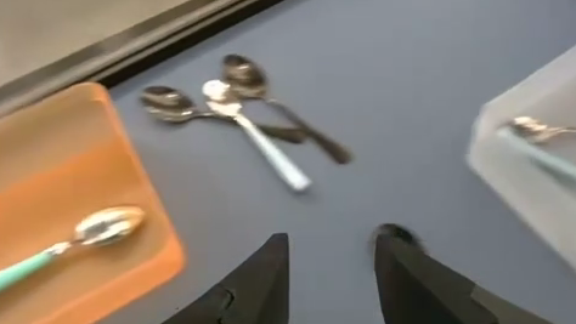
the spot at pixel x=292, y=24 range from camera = 47.4 centimetres.
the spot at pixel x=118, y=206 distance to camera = 36.3 centimetres.
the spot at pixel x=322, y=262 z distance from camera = 33.3 centimetres.
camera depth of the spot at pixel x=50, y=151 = 38.7 centimetres.
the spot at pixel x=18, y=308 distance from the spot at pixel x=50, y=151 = 14.7 centimetres.
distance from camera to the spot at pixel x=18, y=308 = 32.9 centimetres.
